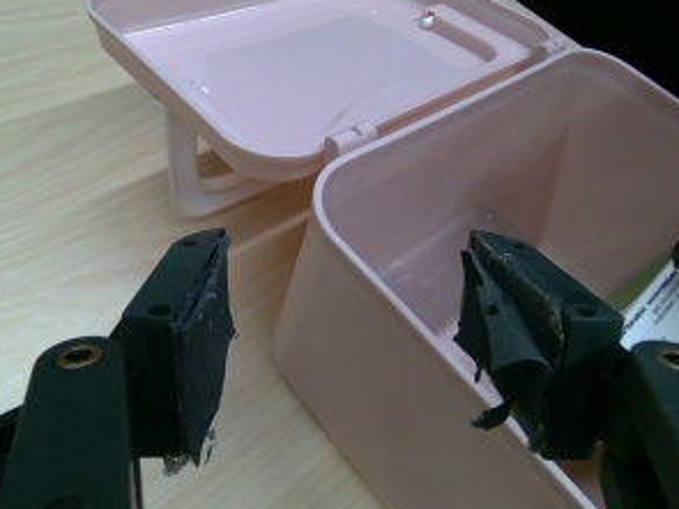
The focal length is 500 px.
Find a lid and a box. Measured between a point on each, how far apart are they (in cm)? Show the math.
Lid: at (298, 58), depth ≈ 27.2 cm
Box: at (491, 130), depth ≈ 25.7 cm
Difference in the image plane ≈ 10.9 cm
Depth difference = 27.2 − 25.7 = 1.5 cm
Distance = √(difference in the image plane² + depth difference²) = √(10.9² + 1.5²) = 11.0 cm
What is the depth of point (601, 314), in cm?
7.5
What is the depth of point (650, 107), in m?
0.260
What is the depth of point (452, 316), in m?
0.302
